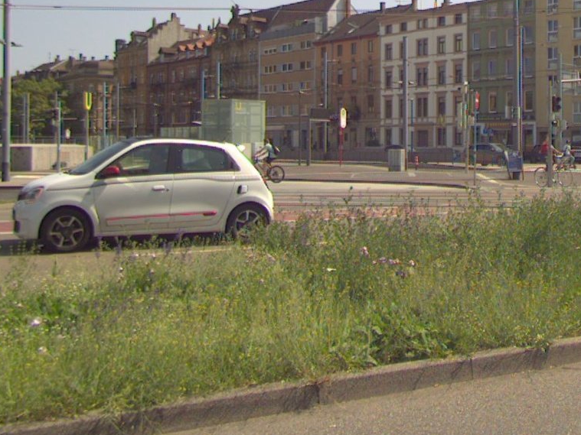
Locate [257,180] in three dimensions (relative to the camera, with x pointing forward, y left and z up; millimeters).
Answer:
(11476, 462, 533)

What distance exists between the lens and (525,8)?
244 ft

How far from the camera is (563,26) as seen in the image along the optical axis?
70.8 meters

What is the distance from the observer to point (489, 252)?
21.7ft

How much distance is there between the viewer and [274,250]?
24.6 feet

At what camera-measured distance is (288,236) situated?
25.2 ft

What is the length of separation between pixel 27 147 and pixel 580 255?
3866cm

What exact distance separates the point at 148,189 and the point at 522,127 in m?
71.3

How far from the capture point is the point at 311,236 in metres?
7.63

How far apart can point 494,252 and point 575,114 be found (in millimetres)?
70458

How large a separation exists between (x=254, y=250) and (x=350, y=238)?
1506 millimetres

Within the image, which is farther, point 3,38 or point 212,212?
point 3,38

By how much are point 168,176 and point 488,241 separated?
18.3ft

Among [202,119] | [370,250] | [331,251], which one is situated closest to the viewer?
[370,250]

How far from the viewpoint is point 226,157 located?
1253 centimetres

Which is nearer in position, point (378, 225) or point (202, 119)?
point (378, 225)

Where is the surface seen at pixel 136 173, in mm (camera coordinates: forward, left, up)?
(10974, 2111, 608)

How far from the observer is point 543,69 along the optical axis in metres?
73.3

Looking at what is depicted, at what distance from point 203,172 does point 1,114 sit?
19174mm

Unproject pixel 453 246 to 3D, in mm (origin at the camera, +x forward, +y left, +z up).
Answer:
(7257, -1589, -275)

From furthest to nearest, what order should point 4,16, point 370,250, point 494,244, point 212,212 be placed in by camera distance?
point 4,16 > point 212,212 > point 370,250 > point 494,244

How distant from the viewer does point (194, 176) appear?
36.6 ft

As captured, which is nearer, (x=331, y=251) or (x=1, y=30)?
(x=331, y=251)
